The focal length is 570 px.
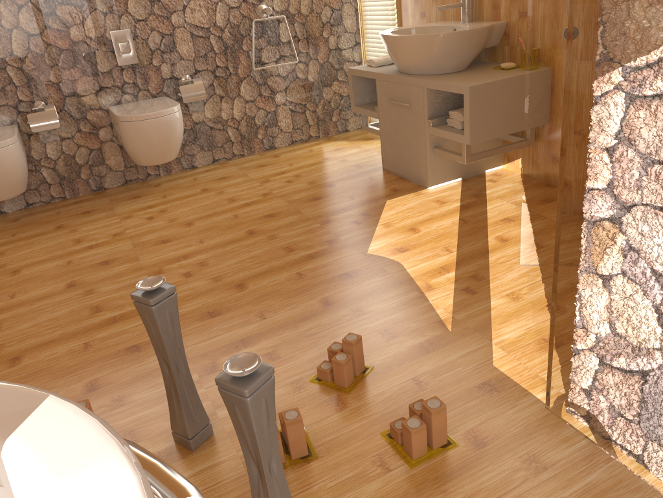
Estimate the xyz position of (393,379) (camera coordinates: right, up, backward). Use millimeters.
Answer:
(181, -379, -1677)

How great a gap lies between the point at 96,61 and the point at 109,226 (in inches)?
42.1

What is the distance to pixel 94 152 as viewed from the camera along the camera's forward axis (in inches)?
142

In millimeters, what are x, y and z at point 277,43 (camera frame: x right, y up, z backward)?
(-366, 1392, -3887)

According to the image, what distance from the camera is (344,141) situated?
13.6 feet

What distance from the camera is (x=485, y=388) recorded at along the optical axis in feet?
5.23

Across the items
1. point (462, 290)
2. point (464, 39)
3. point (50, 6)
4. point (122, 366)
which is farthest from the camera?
point (50, 6)

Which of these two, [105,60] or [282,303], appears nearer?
[282,303]

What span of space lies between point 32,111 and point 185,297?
1.89 metres

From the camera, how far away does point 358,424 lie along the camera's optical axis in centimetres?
152

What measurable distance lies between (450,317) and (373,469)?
698mm

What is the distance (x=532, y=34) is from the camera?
1803 millimetres

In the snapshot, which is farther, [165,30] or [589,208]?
[165,30]

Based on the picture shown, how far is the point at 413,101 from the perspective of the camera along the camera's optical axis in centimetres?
296

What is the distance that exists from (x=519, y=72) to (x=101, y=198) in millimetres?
2520

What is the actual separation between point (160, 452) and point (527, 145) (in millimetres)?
1494

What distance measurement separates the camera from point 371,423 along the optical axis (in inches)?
59.9

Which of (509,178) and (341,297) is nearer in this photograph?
(341,297)

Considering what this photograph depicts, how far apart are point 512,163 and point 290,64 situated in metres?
1.72

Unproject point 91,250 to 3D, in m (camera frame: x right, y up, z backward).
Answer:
(-1.18, -0.01, -2.82)

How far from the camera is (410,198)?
2971 mm

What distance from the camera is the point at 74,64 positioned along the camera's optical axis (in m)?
3.38

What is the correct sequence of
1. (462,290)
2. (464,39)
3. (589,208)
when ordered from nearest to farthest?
(589,208), (462,290), (464,39)
